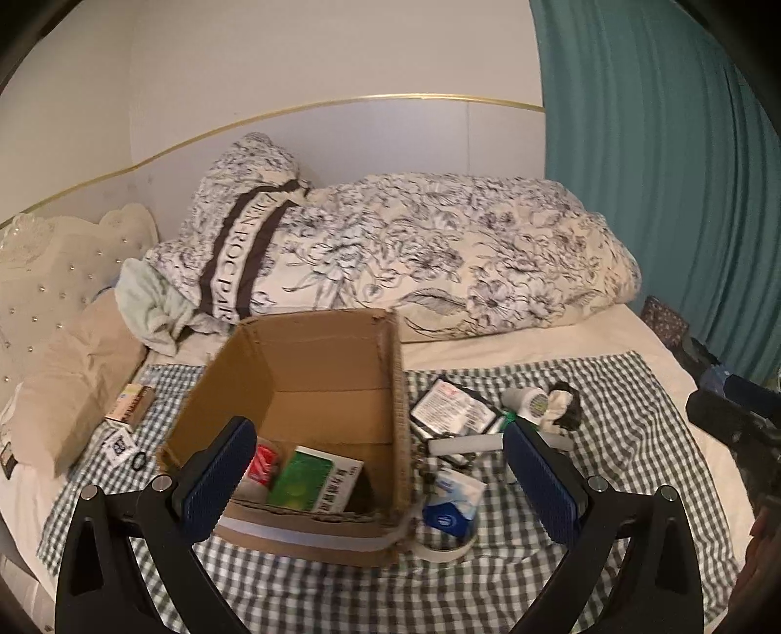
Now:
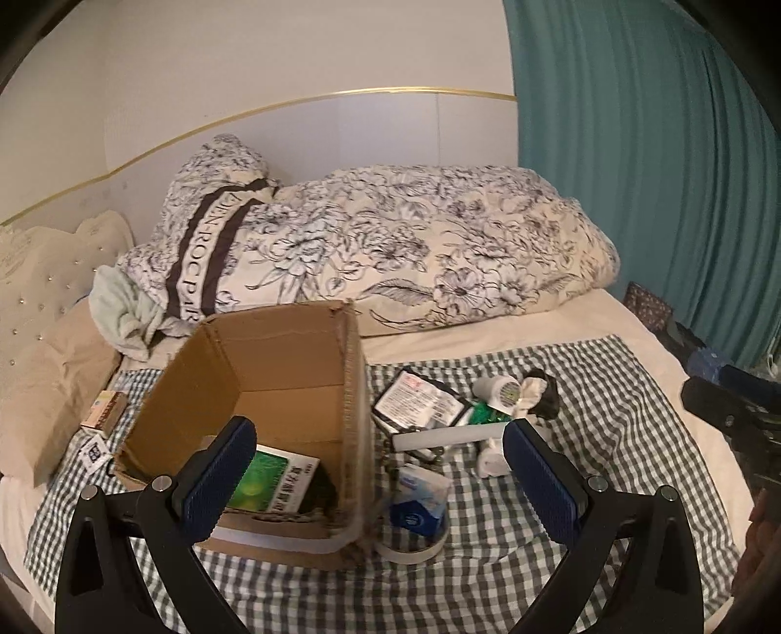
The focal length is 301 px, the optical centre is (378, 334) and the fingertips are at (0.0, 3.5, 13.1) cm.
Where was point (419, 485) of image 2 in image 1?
[455, 488]
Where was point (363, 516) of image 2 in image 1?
[407, 516]
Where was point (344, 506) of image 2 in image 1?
[402, 507]
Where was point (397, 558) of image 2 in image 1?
[430, 556]
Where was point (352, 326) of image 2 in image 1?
[396, 335]
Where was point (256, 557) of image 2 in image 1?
[293, 554]
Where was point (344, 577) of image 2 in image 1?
[379, 575]
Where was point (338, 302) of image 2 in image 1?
[380, 311]
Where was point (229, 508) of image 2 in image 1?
[273, 507]
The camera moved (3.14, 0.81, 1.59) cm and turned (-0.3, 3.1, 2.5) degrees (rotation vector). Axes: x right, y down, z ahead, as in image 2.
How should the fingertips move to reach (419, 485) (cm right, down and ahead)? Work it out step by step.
In image 1: (455, 488)
Lens distortion: too large to triangulate
Estimated depth ~ 25.7 cm
Right of the camera ~ 3.9 cm
Down from the camera ~ 14.3 cm
From the fingertips = (right, down, depth) - fingertips = (3.9, 14.3, 25.7) - (0.0, 3.5, 13.1) = (3.9, 10.8, 12.6) cm
If I closed now, would that point be between the fingertips? no
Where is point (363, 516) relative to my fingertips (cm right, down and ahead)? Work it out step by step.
In image 1: (407, 516)
Lens distortion: too large to triangulate
Estimated depth ~ 20.9 cm
Right of the camera ~ -1.2 cm
Down from the camera ~ 14.5 cm
From the fingertips = (right, down, depth) - fingertips = (-1.2, 14.5, 20.9) - (0.0, 3.5, 13.1) = (-1.2, 11.0, 7.8) cm
If I closed now, would that point be between the fingertips? no
